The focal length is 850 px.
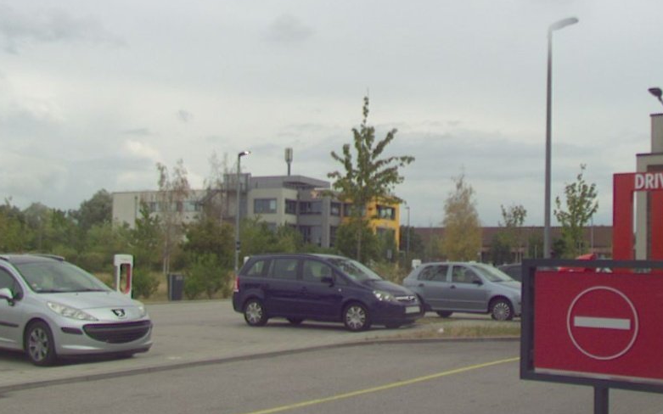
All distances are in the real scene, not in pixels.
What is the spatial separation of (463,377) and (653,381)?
2.24 m

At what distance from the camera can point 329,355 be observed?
13.6 m

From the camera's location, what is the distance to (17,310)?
11791 mm

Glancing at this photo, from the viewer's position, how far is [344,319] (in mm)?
17579

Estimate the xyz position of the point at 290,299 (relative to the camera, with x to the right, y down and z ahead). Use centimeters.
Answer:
(-89, 197, 1835)

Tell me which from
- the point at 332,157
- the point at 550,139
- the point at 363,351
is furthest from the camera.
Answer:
the point at 332,157

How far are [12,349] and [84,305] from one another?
1.24m

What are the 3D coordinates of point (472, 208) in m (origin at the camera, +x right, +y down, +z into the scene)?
(12.19, 0.13, 73.41)

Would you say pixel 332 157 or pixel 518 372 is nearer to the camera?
pixel 518 372

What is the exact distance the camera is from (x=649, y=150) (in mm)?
46078

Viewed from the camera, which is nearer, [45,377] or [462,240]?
[45,377]

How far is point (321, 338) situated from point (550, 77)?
668 centimetres

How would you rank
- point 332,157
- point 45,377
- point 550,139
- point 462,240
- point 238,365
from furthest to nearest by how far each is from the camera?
point 462,240 > point 332,157 > point 550,139 > point 238,365 > point 45,377

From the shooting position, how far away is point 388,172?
21167 mm

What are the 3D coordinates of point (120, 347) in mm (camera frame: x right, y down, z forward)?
(-2898, 1878, 11517)

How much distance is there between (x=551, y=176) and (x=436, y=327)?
4.70m

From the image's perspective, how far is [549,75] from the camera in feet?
54.2

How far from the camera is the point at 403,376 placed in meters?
10.7

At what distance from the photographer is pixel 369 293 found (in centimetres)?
1738

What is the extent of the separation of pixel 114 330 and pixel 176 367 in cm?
112

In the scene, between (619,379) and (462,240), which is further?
(462,240)

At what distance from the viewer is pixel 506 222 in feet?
192

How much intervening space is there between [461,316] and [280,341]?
6201mm
